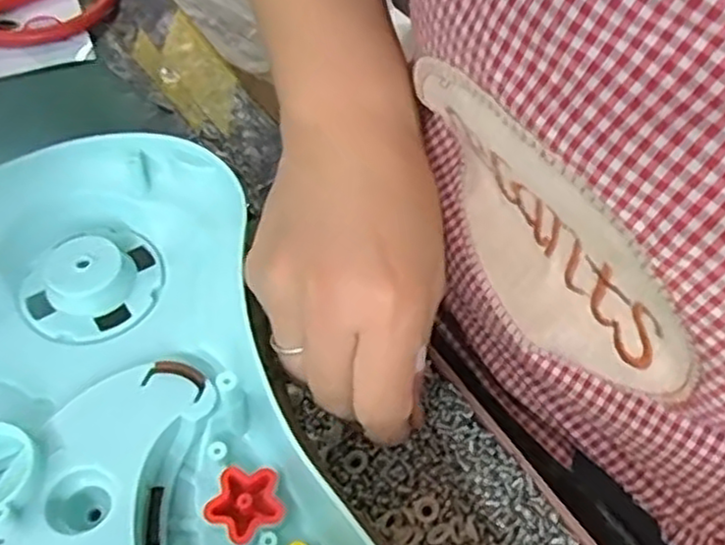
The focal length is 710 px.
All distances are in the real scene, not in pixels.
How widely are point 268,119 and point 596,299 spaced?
9.74 inches

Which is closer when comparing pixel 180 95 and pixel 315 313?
pixel 315 313

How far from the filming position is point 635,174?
15.9 cm

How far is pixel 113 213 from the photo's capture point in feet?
1.03

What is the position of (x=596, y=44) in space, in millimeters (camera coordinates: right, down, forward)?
(55, -53, 158)

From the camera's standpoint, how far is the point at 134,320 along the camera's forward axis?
0.29 meters

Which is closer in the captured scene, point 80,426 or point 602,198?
point 602,198

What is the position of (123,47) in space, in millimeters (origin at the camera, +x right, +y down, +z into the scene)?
(-143, -137, 443)

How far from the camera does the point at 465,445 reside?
0.30 metres

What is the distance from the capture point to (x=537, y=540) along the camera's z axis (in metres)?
0.27

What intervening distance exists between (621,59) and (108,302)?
8.58 inches

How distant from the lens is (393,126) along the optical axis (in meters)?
0.26

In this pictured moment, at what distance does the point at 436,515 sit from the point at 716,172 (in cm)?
18.3

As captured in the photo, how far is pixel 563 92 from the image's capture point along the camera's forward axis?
0.17 m

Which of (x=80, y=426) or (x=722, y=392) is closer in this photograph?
(x=722, y=392)

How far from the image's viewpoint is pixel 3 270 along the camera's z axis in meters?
0.30

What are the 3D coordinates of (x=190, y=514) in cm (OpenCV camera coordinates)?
(-6.1, 8.6, 26.7)

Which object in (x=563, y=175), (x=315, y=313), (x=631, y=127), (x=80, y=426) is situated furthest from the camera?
(x=80, y=426)

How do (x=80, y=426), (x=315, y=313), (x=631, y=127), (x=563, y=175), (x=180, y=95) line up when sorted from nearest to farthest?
1. (x=631, y=127)
2. (x=563, y=175)
3. (x=315, y=313)
4. (x=80, y=426)
5. (x=180, y=95)

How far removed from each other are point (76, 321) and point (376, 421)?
5.15 inches

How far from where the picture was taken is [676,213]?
0.16 m

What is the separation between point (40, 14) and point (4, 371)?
0.884 ft

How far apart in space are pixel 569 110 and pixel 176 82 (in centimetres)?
31.2
